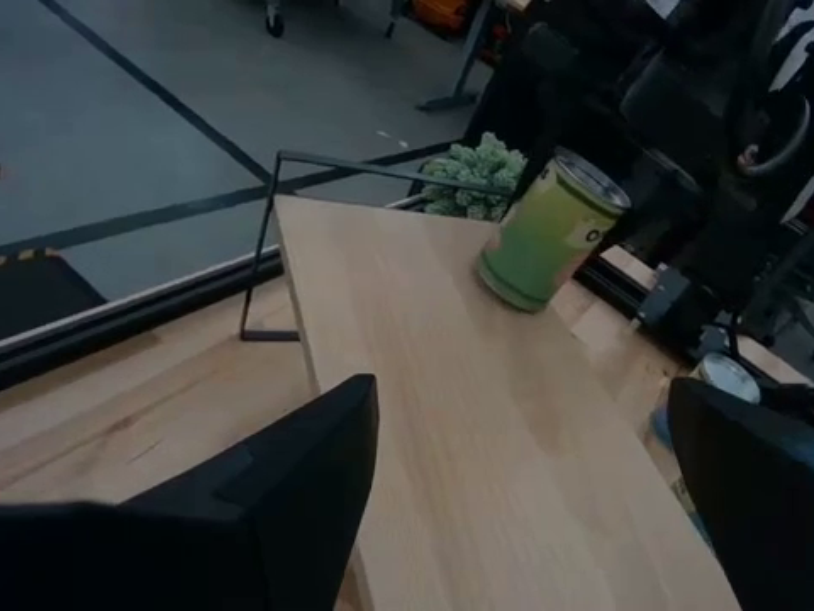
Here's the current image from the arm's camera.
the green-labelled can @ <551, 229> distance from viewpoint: 0.38 m
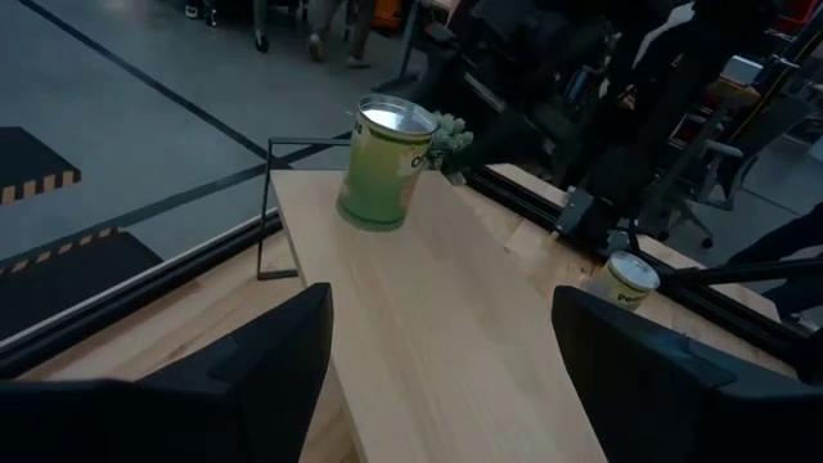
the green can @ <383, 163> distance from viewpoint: 0.33 m
